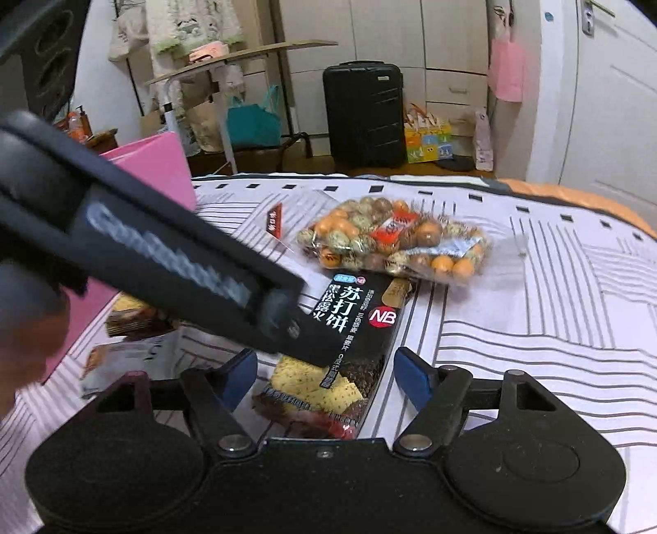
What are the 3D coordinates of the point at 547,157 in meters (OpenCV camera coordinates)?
(0.814, -0.468, 0.828)

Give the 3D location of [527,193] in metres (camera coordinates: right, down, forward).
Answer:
(0.254, -0.115, 0.313)

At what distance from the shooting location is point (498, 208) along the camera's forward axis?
276mm

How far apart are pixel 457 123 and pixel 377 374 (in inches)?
64.99

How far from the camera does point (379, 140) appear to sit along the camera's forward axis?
4.377 ft

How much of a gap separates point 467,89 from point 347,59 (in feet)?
2.093

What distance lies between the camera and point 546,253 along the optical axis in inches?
8.58

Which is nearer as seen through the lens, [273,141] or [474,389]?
[474,389]

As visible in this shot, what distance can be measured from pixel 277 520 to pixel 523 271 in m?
0.239

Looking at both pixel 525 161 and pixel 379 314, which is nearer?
pixel 379 314

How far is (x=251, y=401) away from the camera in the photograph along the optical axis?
0.151 m

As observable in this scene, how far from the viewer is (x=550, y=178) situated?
0.877 meters

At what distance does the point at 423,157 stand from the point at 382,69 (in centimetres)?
52.6

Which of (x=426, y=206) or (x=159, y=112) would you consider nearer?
(x=426, y=206)

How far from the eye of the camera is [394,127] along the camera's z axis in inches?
50.53

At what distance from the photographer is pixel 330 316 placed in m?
0.183

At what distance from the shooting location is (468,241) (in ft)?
0.676
